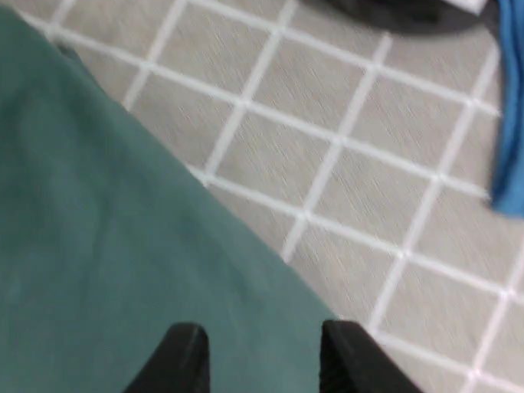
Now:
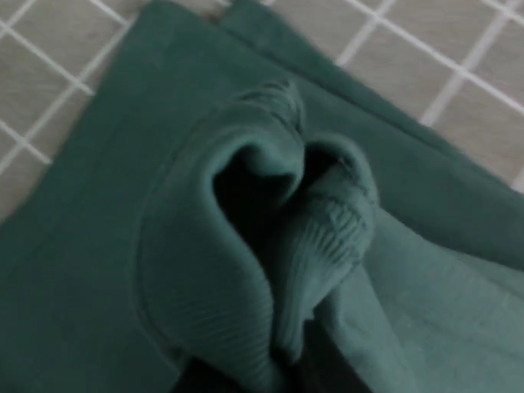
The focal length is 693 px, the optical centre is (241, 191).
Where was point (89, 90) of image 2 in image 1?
out of view
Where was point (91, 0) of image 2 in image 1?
out of view
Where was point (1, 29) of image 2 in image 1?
out of view
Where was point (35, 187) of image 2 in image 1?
out of view
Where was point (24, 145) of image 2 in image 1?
out of view
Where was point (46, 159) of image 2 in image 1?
out of view
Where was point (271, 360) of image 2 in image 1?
on the gripper
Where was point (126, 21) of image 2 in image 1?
out of view
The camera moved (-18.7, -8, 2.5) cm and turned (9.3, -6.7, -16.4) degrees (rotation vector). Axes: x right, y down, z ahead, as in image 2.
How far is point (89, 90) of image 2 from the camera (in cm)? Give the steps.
In image 1: out of view, so can't triangulate
Depth ≈ 35.0 cm
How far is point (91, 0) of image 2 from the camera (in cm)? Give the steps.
In image 1: out of view, so can't triangulate
Depth ≈ 36.7 cm
